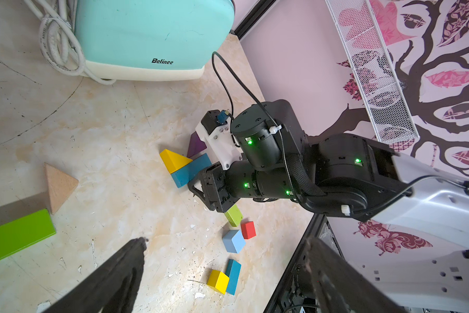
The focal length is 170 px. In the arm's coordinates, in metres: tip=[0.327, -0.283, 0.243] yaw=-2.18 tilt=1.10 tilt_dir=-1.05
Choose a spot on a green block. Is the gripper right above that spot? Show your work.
Green block: pixel (29, 232)
Where the gripper would land: (122, 247)
Error right in the image ≈ -0.098 m
Error up in the image ≈ 0.015 m
Image right, in the arm's axes = (cos(yaw), sin(yaw)) = (cos(-2.18), sin(-2.18)) = (-0.572, -0.820)
Image up, in the arm's axes = (-sin(yaw), cos(yaw)) = (0.820, -0.572)
Move = error right × image right + error up × image up = -0.098 × (-0.572, -0.820) + 0.015 × (0.820, -0.572) = (0.068, 0.072) m
New position = tip + move = (0.327, -0.283) + (0.068, 0.072) = (0.395, -0.211) m
Distance to move = √(0.068² + 0.072²) = 0.099 m
Lined up (within 0.02 m)? 0.099 ≥ 0.02, so no
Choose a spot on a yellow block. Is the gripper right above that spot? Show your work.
Yellow block: pixel (218, 281)
Where the gripper would land: (122, 247)
Error right in the image ≈ 0.161 m
Error up in the image ≈ -0.050 m
Image right, in the arm's axes = (cos(yaw), sin(yaw)) = (cos(-2.18), sin(-2.18)) = (-0.572, -0.820)
Image up, in the arm's axes = (-sin(yaw), cos(yaw)) = (0.820, -0.572)
Move = error right × image right + error up × image up = 0.161 × (-0.572, -0.820) + (-0.050) × (0.820, -0.572) = (-0.133, -0.103) m
New position = tip + move = (0.327, -0.283) + (-0.133, -0.103) = (0.194, -0.386) m
Distance to move = √((-0.133)² + (-0.103)²) = 0.168 m
Lined up (within 0.02 m)? 0.168 ≥ 0.02, so no
